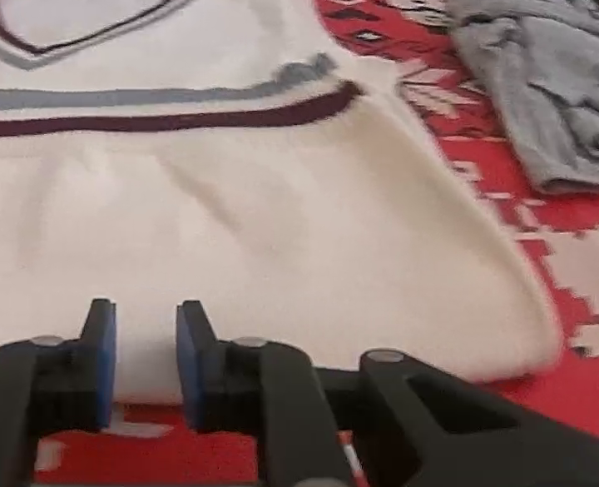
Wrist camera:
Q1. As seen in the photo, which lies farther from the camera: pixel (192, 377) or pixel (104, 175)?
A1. pixel (104, 175)

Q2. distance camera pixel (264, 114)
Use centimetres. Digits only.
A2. 28.0

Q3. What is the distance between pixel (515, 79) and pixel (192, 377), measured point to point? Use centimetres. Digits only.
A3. 30.1

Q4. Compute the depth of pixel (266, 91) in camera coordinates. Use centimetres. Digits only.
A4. 29.3

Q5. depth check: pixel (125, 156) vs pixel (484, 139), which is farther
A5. pixel (484, 139)

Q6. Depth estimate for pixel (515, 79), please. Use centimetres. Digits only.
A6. 33.6

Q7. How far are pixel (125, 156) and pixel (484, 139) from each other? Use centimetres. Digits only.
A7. 17.9

